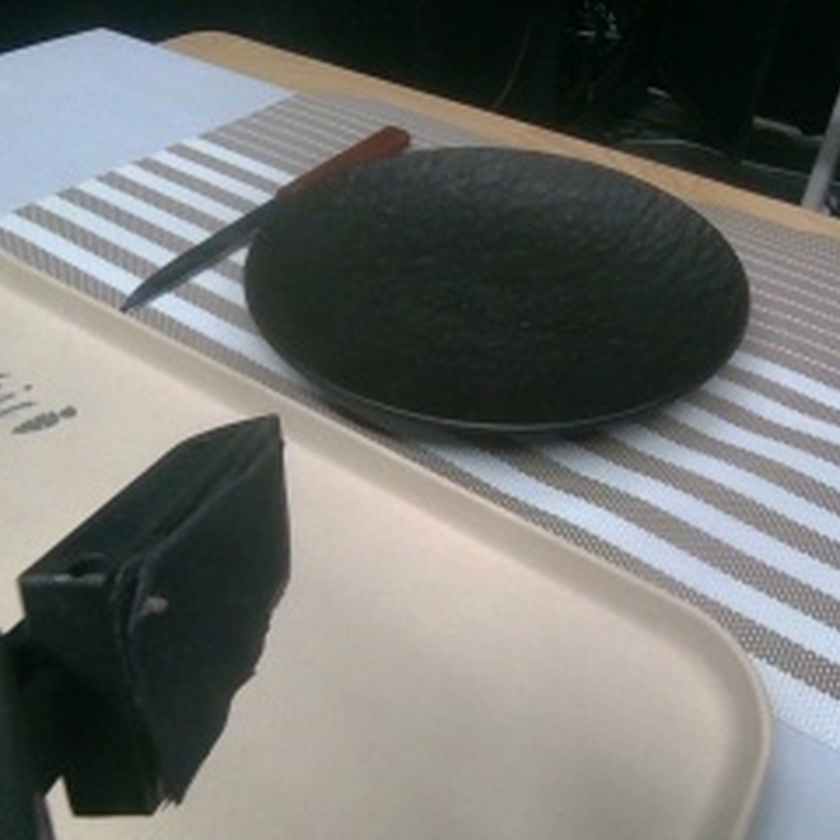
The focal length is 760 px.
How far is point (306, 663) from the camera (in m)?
0.206
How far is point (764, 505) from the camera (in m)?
0.261
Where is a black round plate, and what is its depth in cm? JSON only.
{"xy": [495, 288], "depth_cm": 33.0}
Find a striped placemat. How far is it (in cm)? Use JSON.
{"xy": [736, 495], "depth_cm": 26.4}
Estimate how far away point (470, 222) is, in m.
0.366
